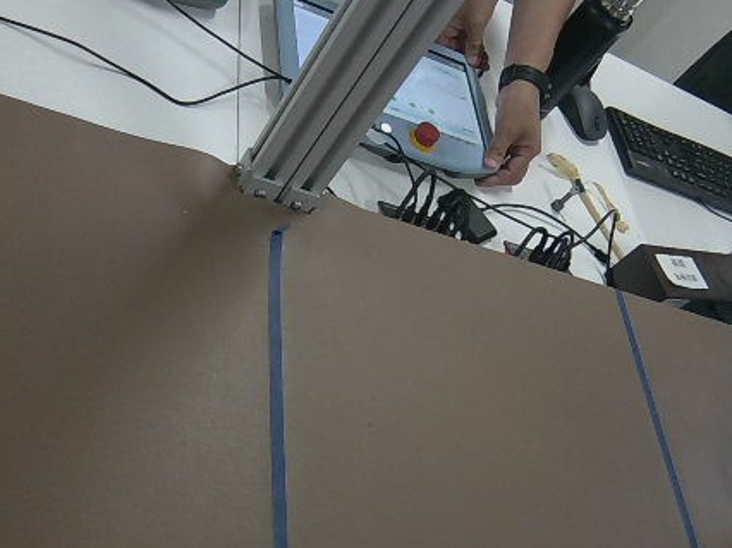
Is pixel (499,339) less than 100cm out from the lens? Yes.
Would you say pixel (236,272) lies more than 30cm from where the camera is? Yes.
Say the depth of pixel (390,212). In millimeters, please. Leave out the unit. 862
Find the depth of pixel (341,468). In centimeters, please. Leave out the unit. 54.8
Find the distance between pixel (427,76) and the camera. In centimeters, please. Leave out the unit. 103.9
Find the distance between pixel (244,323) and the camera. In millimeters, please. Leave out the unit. 575
